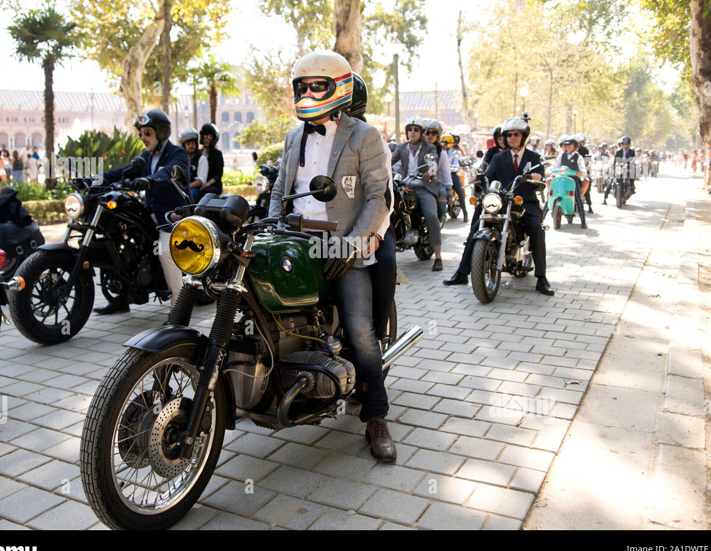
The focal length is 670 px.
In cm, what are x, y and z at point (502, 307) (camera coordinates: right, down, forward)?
(162, 36, 748)

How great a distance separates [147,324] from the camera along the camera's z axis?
6.84 m

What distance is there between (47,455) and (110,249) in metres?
2.96

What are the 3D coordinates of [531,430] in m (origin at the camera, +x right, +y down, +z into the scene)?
(1.08, 0.95, 4.16)

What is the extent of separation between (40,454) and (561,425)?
3.13 m

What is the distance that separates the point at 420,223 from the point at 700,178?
33.4 metres

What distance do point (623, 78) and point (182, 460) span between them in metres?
59.7

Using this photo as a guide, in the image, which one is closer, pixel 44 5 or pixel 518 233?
pixel 518 233

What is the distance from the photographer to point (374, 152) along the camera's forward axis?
12.5 feet

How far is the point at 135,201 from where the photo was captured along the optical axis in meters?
6.65

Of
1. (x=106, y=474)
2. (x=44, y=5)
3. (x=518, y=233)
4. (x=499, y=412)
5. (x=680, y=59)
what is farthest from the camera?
(x=680, y=59)

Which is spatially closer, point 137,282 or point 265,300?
point 265,300

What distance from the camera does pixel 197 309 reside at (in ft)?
24.4

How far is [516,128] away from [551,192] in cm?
752

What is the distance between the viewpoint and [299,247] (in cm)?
345

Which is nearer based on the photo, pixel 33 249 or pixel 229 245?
pixel 229 245

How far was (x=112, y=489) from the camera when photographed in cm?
275

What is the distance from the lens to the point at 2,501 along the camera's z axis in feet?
10.9

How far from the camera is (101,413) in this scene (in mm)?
2707

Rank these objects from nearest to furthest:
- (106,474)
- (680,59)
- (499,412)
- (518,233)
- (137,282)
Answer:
(106,474)
(499,412)
(137,282)
(518,233)
(680,59)

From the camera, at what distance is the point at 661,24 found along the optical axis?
29.2m

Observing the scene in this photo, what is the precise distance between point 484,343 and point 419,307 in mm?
1537
